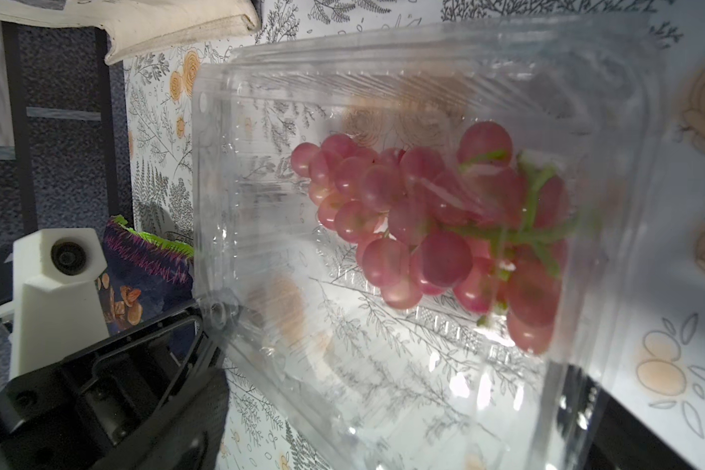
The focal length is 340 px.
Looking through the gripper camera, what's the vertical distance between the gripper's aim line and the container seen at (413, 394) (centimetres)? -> Down: 8.9 centimeters
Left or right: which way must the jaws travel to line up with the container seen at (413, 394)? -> Right
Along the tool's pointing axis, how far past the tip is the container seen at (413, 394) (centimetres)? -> Approximately 5.9 centimeters
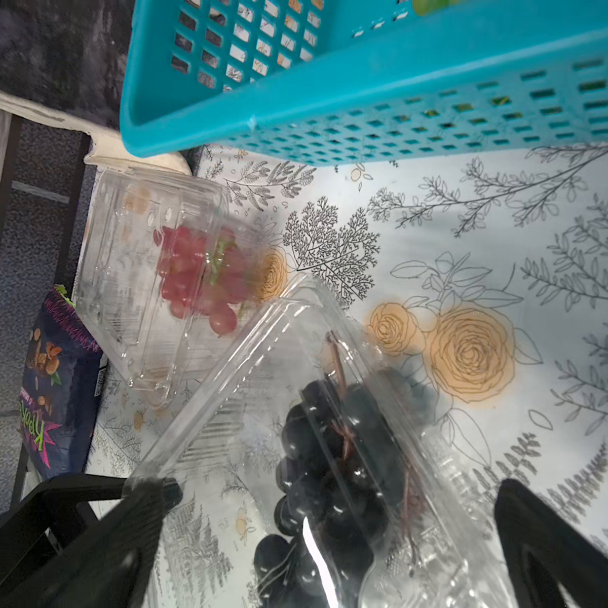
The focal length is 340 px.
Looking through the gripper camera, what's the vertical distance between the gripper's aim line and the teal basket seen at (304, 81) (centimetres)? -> Up: 9.7 centimeters
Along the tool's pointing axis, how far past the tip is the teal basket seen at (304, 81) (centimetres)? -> Approximately 3.6 centimeters
